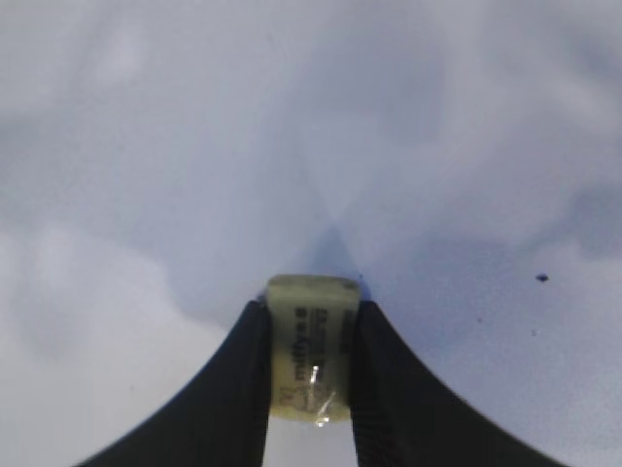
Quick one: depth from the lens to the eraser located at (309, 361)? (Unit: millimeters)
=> 108
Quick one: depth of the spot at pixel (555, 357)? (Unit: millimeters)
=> 115
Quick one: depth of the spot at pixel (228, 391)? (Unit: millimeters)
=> 79
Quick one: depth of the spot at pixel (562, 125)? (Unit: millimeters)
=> 98
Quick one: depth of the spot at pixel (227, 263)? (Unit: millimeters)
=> 113
